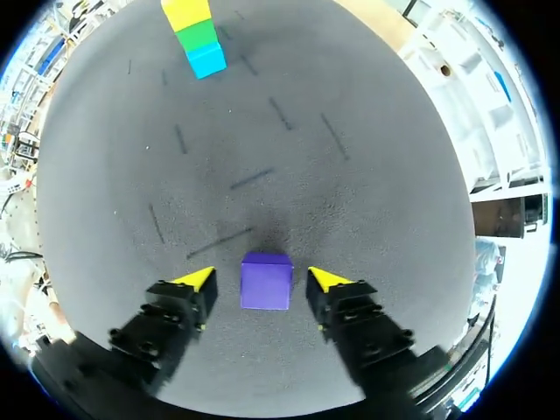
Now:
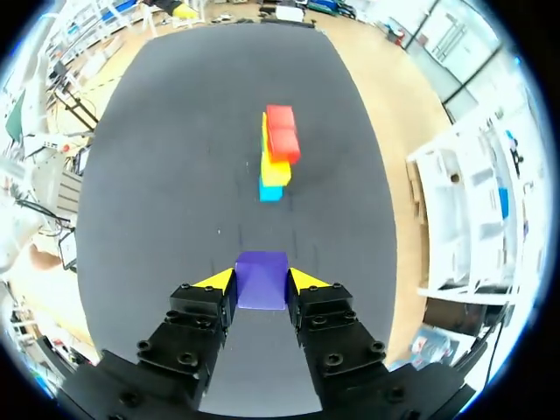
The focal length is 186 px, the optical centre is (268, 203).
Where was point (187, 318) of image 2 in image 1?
on the gripper
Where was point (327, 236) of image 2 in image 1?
[332, 92]
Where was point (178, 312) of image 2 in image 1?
on the gripper
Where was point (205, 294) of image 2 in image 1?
on the gripper
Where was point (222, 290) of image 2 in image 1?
on the gripper
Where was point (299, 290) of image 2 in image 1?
on the gripper
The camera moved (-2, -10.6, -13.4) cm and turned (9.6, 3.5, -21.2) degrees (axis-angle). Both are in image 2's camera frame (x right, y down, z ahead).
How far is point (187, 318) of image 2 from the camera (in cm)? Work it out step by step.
Match in image 1: it moves with the camera, so can't triangulate
Estimated depth ~ 6.3 cm
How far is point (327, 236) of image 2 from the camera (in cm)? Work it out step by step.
Match in image 1: (332, 92)
Lens distortion: too large to triangulate
Estimated depth ~ 29.2 cm
